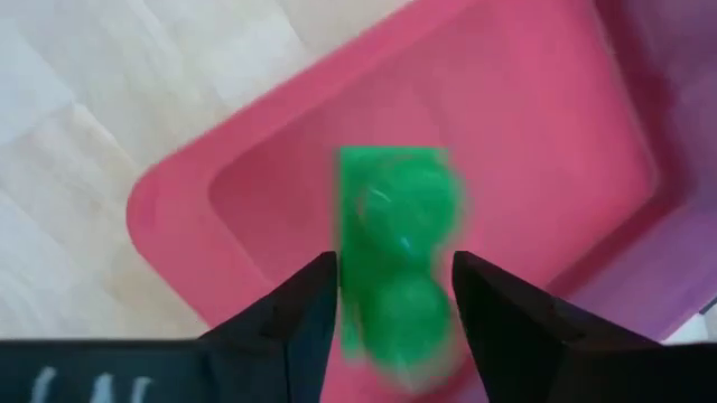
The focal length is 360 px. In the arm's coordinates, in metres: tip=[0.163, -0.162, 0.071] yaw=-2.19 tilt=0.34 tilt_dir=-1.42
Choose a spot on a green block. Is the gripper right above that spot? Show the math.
Green block: at (392, 258)
Spot straight below the gripper: (395, 264)
Offset right in the image ≈ -0.007 m
Offset up in the image ≈ 0.008 m
Image right, in the arm's axes = (cos(yaw), sin(yaw)) = (cos(-2.19), sin(-2.19)) = (-0.580, -0.814)
Image up, in the arm's axes = (-sin(yaw), cos(yaw)) = (0.814, -0.580)
Move = offset right · image right + offset up · image up = -0.007 · (-0.580, -0.814) + 0.008 · (0.814, -0.580) = (0.011, 0.001) m
Target = tip + move = (0.163, -0.162) + (0.011, 0.001) = (0.174, -0.161) m
Distance to move = √(0.011² + 0.001²) = 0.011 m
Lined up (within 0.02 m)? 0.011 < 0.02, so yes
